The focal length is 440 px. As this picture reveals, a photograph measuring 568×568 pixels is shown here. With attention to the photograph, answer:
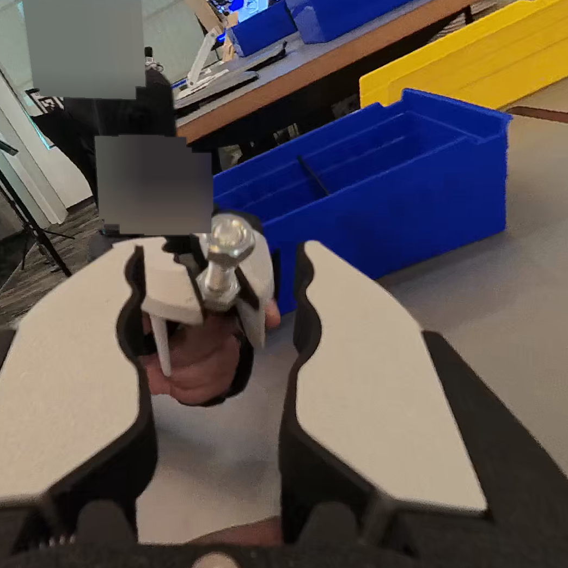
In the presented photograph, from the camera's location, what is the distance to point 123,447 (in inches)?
2.59

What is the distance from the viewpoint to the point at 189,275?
166mm

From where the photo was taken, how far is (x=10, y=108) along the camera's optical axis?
436.8 centimetres

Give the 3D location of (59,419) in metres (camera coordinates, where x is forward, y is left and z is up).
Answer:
(0.068, 0.037, -0.022)

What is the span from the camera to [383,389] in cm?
8.2

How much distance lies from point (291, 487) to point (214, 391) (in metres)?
0.197

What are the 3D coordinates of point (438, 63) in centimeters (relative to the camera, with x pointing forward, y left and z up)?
(59.8, -19.3, 28.5)

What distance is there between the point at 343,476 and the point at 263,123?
0.780m

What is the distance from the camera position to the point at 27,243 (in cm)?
413.1

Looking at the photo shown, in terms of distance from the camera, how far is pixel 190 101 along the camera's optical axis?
816mm

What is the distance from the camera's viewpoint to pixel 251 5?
3.426 metres

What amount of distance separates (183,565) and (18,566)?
0.019 m

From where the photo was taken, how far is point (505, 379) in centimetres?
29.8

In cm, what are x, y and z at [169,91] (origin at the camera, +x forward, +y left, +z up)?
(24.3, 6.7, 11.0)

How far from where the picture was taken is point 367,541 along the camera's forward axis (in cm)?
6.9

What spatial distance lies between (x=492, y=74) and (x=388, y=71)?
13.9 cm
